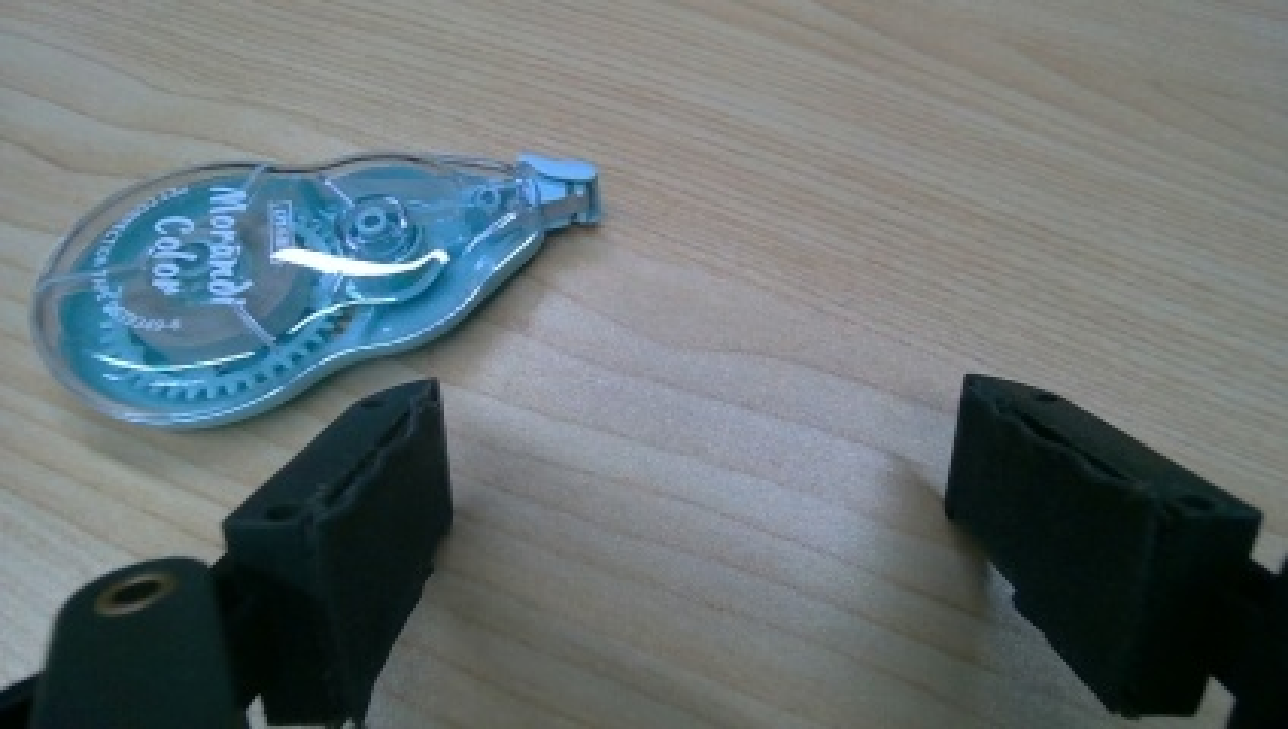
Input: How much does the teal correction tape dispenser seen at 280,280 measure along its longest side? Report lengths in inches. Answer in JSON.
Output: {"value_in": 3.7}
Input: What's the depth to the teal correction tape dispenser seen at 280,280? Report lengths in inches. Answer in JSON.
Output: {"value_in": 4.3}
